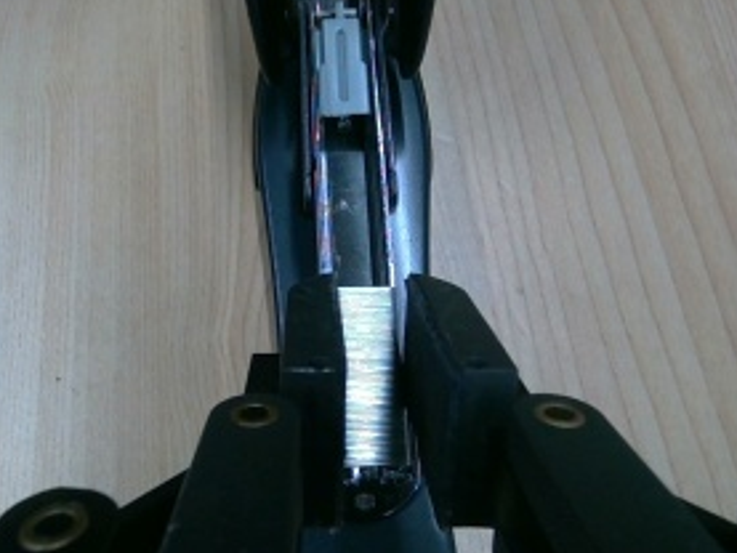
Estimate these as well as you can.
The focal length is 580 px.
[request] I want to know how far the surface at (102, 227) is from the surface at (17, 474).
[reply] ~7.5 cm.
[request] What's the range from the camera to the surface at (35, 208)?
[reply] ~17.3 cm.
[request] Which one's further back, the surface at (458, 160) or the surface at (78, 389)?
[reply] The surface at (458, 160).
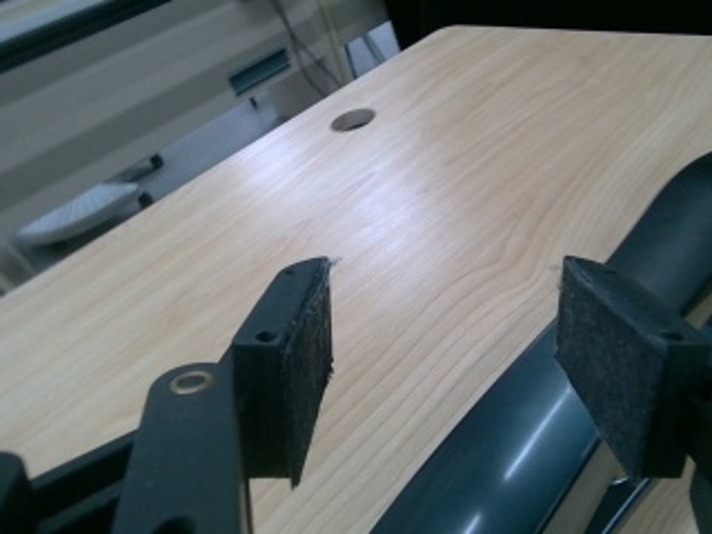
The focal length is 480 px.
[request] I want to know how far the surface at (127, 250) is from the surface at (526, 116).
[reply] ~37.3 cm.
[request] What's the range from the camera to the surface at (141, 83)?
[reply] ~136.5 cm.
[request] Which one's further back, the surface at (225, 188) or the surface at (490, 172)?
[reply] The surface at (225, 188).
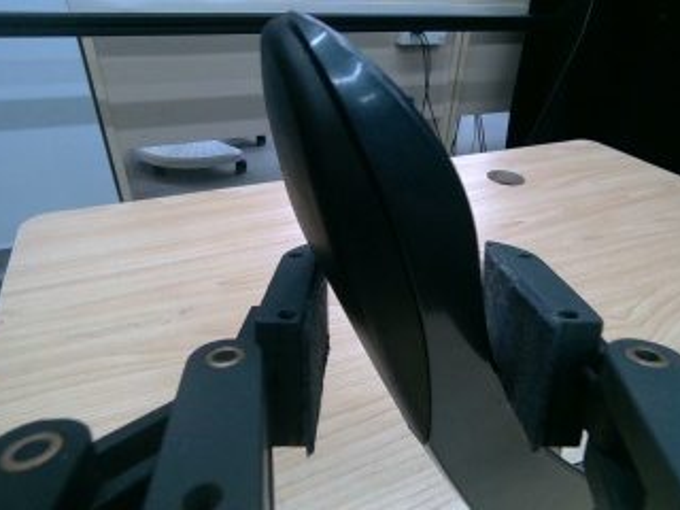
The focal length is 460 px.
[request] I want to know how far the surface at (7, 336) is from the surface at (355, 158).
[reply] ~36.1 cm.
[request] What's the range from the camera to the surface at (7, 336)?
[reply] ~33.3 cm.
